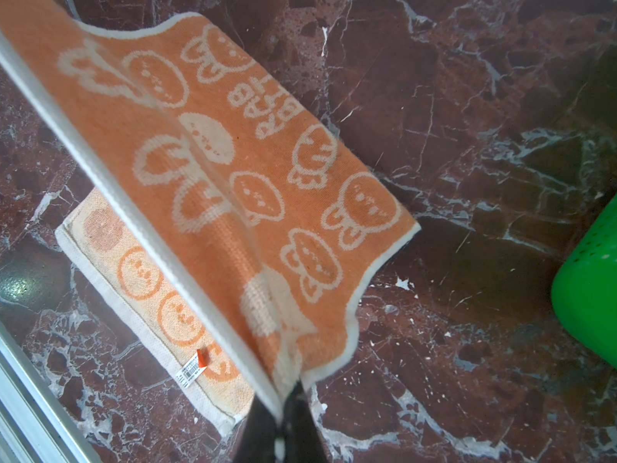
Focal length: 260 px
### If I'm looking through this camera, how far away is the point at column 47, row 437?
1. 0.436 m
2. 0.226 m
2.

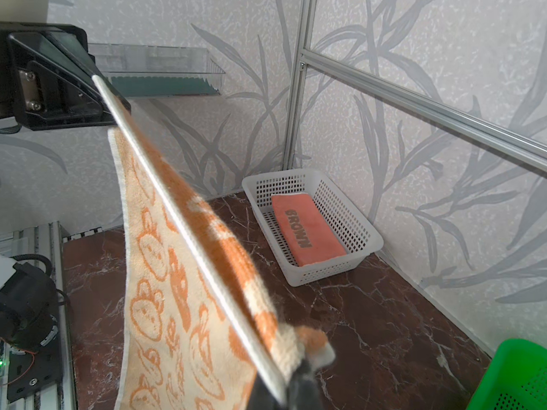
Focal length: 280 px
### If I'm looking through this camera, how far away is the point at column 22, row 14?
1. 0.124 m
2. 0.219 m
2.

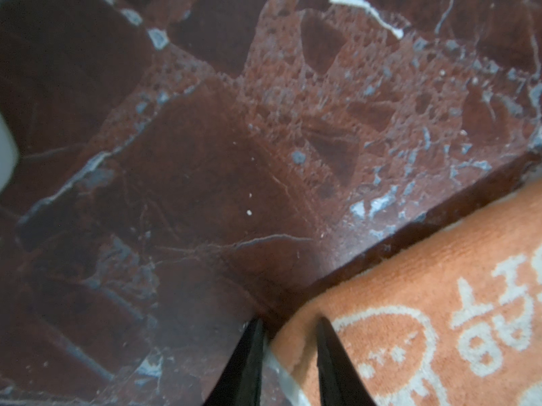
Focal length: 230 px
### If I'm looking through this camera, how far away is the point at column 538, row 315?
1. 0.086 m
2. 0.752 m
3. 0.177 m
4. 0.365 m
1.

